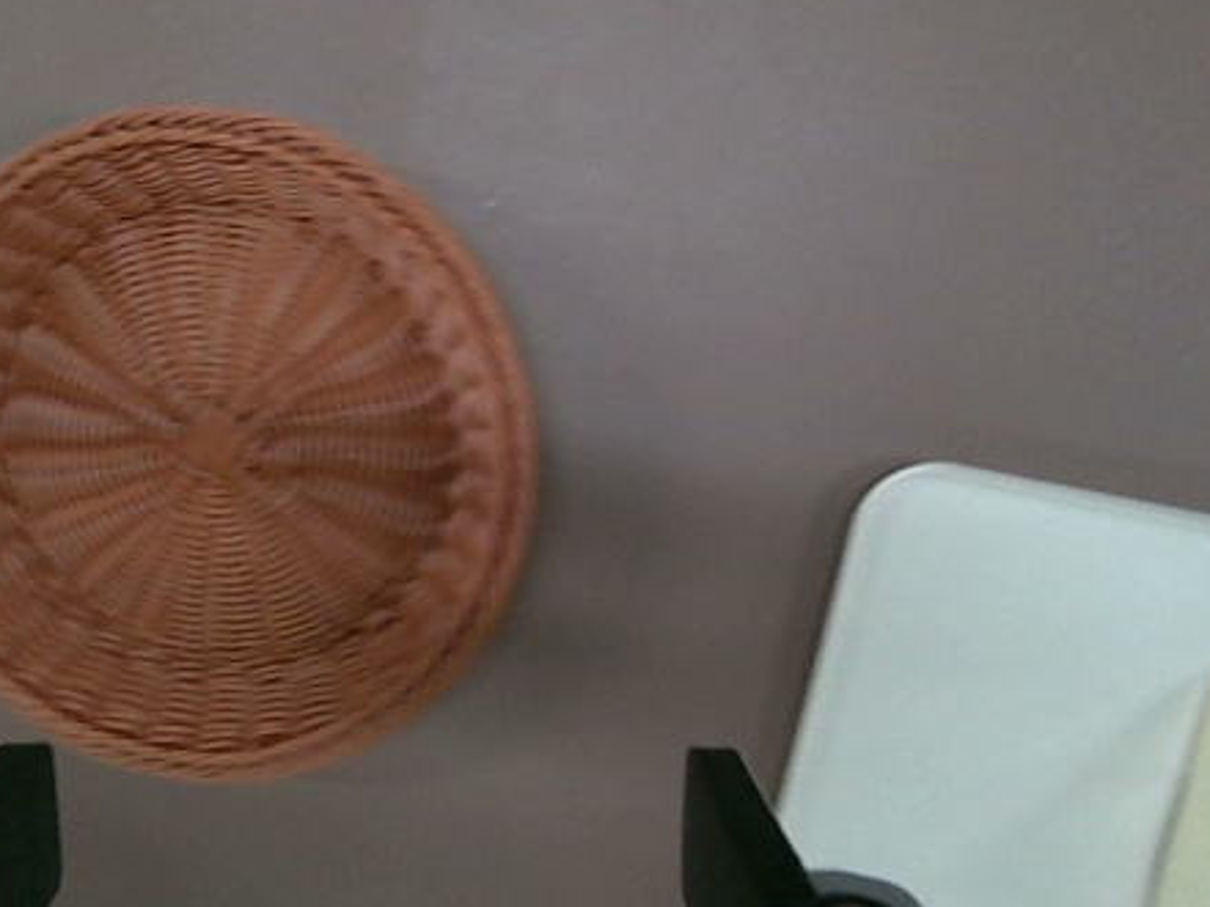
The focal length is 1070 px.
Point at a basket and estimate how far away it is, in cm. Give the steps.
Location: (210, 432)
Endpoints: (204, 111), (204, 779)
Size in pixels = 779 - 111 = 668 px
Real size ≈ 29.0 cm
Depth = focal length × real size / size in pixels = 1070 × 29.0 / 668 = 46.5 cm
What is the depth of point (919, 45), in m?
0.46
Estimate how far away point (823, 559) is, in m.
0.49
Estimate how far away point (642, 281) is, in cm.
48.3
